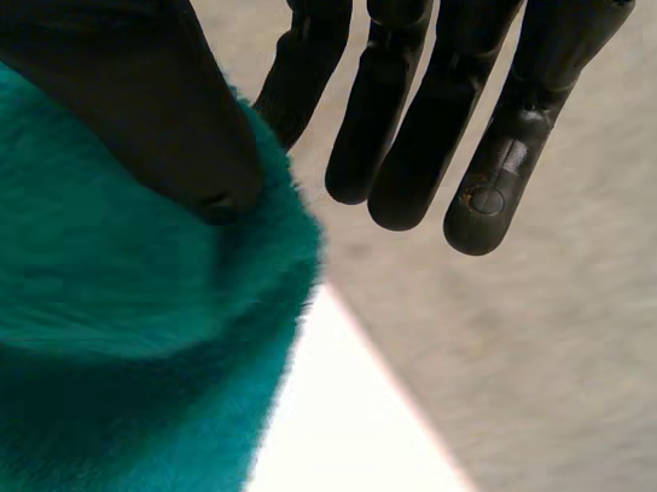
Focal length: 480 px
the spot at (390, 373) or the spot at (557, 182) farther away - the spot at (390, 373)
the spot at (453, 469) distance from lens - 67.0 centimetres
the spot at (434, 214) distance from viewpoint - 65.7 centimetres
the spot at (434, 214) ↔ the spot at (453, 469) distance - 36.2 centimetres
